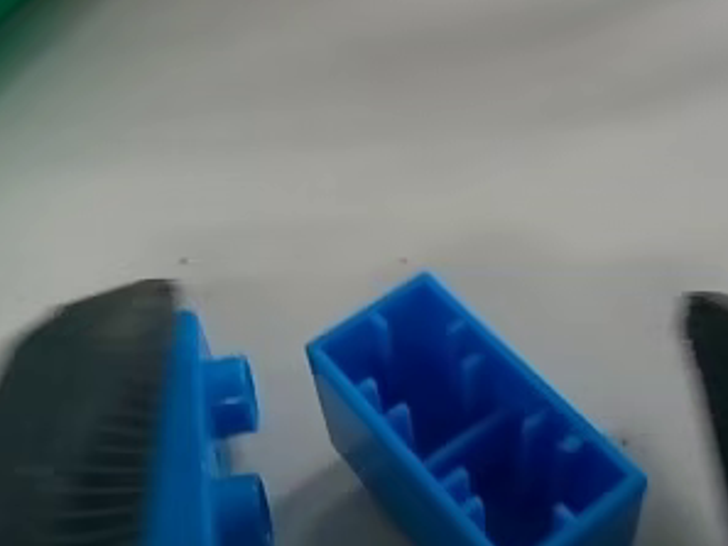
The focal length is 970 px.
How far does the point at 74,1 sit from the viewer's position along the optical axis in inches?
7.94

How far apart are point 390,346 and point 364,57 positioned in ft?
0.259

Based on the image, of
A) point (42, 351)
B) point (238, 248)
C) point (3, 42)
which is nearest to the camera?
point (42, 351)

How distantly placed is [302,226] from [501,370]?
5.4 cm

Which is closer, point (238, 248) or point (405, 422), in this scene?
point (405, 422)

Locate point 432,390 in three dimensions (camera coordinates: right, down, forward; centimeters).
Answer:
(0.8, 1.3, 10.9)

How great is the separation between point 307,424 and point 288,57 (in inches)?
3.12

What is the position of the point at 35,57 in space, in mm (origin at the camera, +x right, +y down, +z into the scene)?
(-65, -43, 190)

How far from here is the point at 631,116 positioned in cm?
14.9

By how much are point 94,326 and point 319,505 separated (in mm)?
38

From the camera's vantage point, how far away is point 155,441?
10.3 centimetres

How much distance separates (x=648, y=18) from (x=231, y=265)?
84 mm

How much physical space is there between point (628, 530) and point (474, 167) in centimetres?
6.8

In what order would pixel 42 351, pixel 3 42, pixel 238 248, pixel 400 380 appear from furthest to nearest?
pixel 3 42
pixel 238 248
pixel 400 380
pixel 42 351

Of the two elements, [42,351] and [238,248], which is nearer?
[42,351]

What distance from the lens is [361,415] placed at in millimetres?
97

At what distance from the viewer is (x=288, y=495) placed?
0.116 metres

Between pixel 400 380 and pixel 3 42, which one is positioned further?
pixel 3 42

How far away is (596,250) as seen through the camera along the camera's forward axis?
0.426ft

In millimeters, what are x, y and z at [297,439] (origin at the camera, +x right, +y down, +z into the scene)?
(-8, 21, 121)

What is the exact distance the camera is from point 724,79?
15.2cm

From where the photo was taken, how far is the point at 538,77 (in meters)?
0.159

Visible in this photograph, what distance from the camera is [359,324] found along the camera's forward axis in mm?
103
